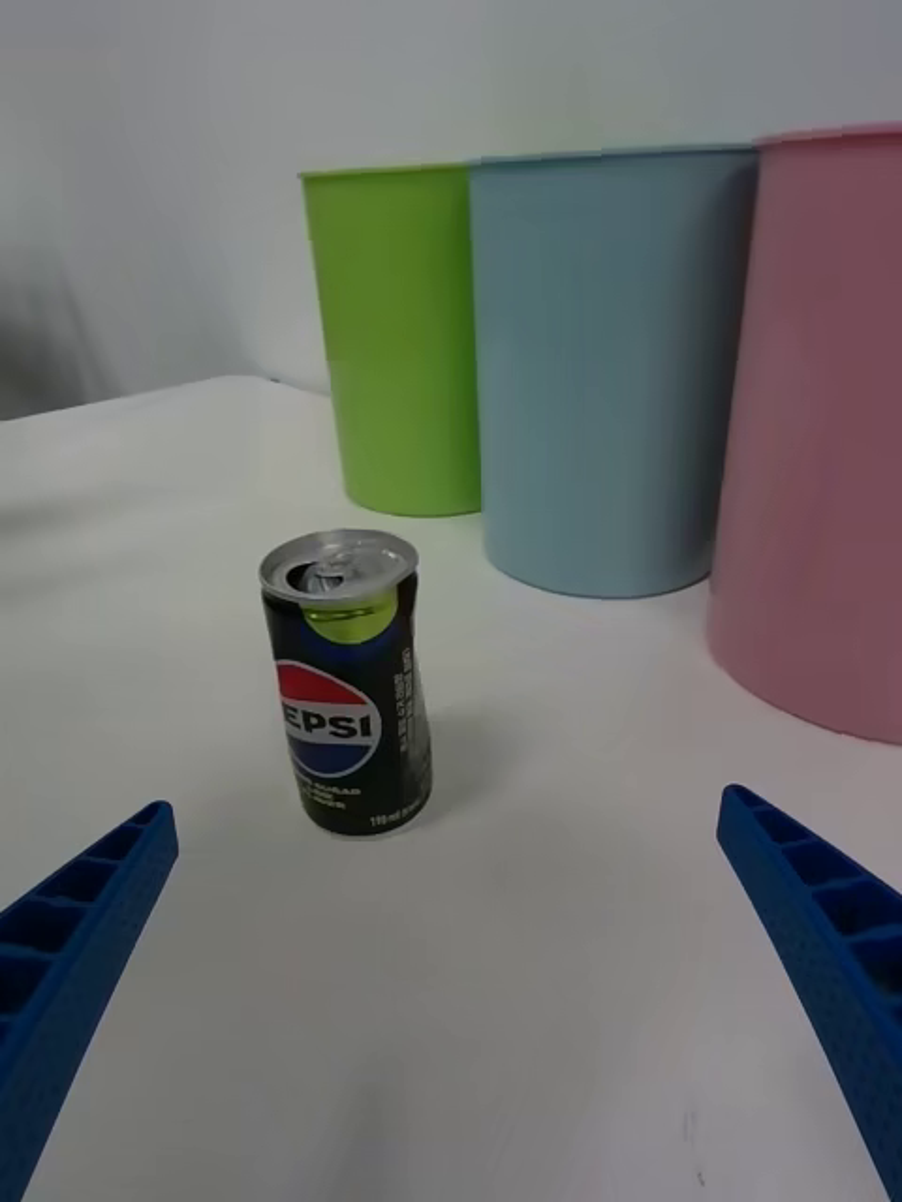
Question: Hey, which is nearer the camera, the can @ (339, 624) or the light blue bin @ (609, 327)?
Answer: The can

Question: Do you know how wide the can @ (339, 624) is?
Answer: 4.7 centimetres

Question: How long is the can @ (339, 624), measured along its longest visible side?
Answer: 11.0 centimetres

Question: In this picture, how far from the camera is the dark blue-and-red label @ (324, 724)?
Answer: 24.7 centimetres

